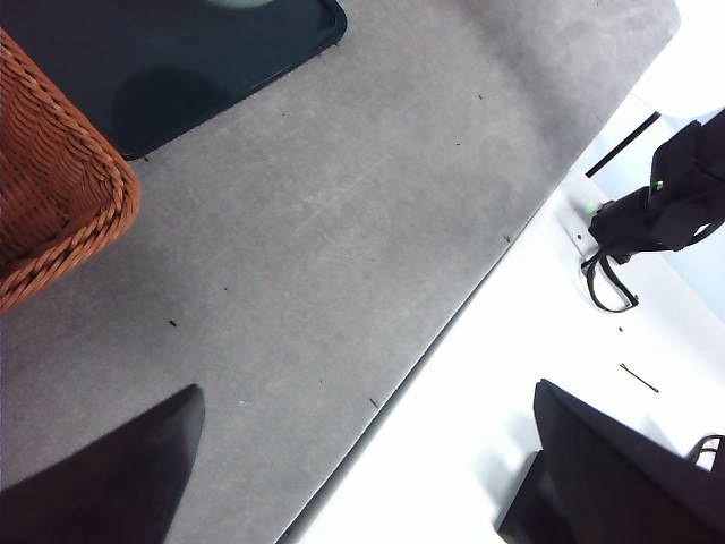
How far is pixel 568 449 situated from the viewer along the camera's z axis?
0.103 m

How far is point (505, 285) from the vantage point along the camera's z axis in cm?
48.9

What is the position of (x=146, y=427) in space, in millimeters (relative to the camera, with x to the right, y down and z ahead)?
(-43, 29, 98)

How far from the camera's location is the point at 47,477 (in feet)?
0.267

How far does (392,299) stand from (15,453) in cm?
27.2

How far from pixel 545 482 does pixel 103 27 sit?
49.1cm

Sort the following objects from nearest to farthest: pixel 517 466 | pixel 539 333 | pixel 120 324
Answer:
pixel 120 324, pixel 517 466, pixel 539 333

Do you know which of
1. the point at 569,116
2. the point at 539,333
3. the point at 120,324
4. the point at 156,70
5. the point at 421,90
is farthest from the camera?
the point at 569,116

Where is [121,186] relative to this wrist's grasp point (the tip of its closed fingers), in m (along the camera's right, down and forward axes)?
(-0.145, -0.079, 0.175)

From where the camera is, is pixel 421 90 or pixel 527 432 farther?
pixel 421 90

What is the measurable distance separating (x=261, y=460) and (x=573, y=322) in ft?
1.077

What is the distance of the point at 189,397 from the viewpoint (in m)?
0.114

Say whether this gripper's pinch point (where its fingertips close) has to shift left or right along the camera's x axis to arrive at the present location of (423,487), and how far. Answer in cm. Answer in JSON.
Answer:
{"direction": "right", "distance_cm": 3.8}

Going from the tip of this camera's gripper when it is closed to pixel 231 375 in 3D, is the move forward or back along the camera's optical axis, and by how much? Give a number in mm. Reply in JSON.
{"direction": "forward", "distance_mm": 232}

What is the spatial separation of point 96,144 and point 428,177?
286 millimetres

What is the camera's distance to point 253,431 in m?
0.351

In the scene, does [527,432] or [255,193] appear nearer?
[255,193]

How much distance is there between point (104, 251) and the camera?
0.344 metres

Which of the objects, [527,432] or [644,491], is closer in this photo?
[644,491]

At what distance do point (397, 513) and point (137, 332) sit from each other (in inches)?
8.74

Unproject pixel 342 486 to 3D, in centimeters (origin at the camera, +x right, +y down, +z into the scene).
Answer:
(-2.0, 15.2, 36.6)

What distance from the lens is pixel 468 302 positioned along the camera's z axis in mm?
468

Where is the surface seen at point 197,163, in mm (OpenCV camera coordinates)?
(-131, -82, 390)

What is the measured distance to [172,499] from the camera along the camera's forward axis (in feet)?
0.350

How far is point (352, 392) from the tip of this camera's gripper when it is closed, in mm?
275

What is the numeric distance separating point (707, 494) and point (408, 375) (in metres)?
0.350

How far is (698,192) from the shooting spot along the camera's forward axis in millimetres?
433
